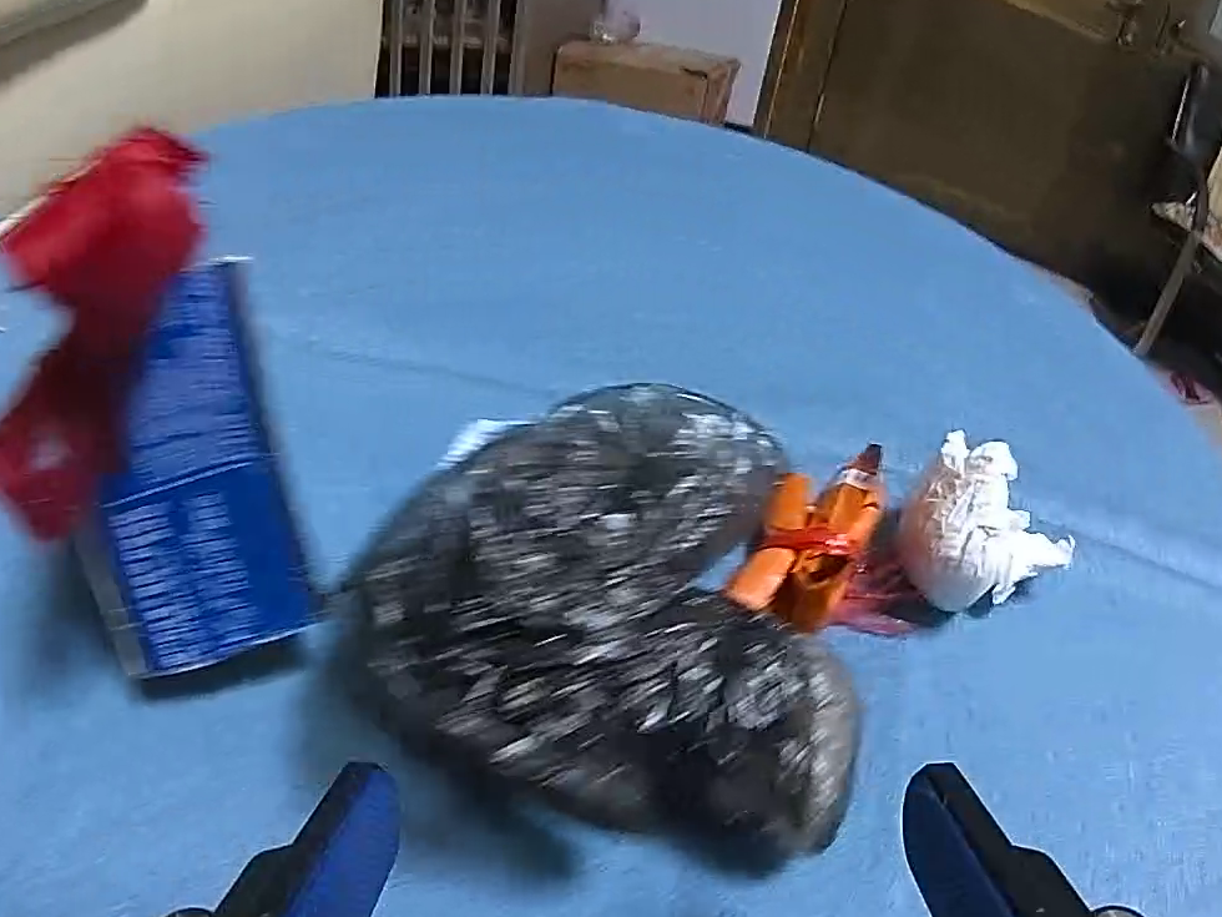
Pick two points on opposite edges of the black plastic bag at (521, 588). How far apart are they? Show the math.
Actual span ≈ 9.3 cm
Edge pixels: (357, 564), (786, 628)
Span in pixels = sqrt((786 - 357)^2 + (628 - 564)^2) = 434 px
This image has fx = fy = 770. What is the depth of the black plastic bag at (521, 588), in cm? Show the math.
Depth = focal length * actual span / span in pixels = 770 * 9.3 / 434 = 16.5 cm
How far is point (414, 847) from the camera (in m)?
0.166
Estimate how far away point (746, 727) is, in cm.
14.7
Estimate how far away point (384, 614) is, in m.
0.152
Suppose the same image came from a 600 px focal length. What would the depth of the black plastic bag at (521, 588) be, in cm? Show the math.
Depth = focal length * actual span / span in pixels = 600 * 9.3 / 434 = 12.9 cm
